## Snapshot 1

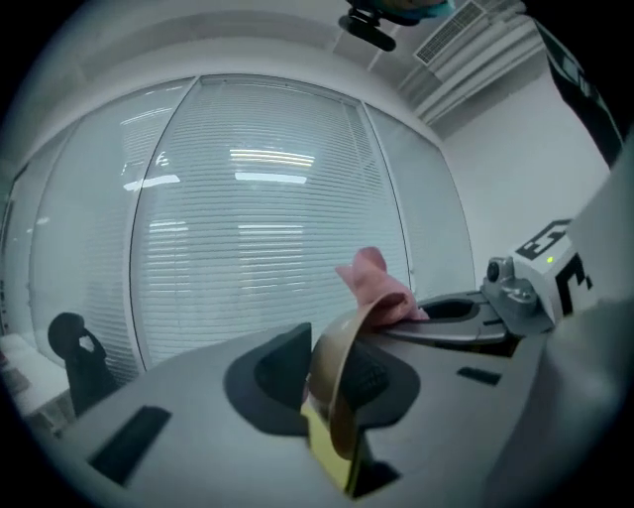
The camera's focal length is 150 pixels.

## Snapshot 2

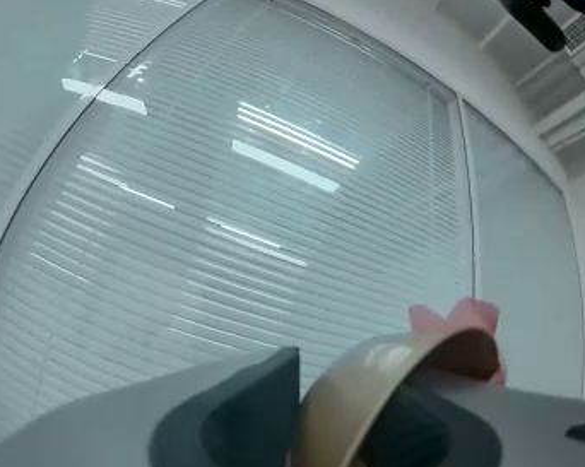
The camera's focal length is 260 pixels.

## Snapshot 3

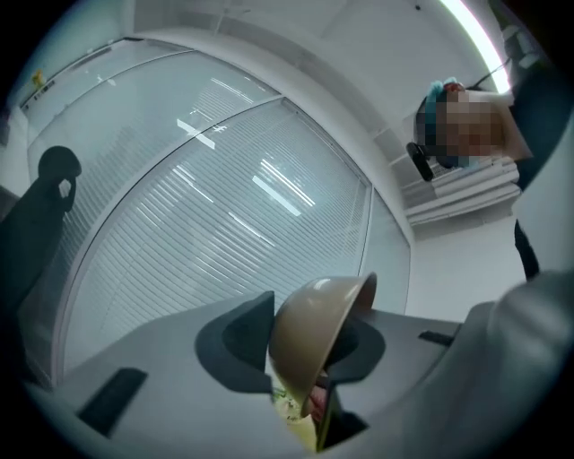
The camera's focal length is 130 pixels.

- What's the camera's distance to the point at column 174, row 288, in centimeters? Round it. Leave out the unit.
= 32
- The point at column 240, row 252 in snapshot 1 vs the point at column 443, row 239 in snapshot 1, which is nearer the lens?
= point at column 240, row 252 in snapshot 1
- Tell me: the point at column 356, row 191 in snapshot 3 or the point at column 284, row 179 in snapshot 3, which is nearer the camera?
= point at column 284, row 179 in snapshot 3
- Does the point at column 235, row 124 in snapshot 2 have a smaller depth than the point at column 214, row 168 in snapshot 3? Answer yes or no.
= no
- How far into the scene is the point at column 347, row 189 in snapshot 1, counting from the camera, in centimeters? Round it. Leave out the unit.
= 60
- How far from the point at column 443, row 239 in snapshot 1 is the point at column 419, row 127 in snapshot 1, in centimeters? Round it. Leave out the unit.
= 123
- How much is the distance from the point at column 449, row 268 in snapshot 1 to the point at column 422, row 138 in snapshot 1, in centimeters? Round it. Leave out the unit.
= 124
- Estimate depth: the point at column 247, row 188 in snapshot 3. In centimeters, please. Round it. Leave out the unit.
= 52
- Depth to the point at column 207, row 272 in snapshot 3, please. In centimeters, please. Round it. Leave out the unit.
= 38
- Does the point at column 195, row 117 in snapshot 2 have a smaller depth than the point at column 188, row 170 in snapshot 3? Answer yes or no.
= no
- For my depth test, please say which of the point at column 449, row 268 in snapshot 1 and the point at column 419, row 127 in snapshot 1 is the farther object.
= point at column 419, row 127 in snapshot 1
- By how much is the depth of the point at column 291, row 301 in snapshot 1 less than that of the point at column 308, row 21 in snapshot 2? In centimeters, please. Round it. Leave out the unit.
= 36
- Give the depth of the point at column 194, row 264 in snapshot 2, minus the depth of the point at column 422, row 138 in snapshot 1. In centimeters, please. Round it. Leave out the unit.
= -60
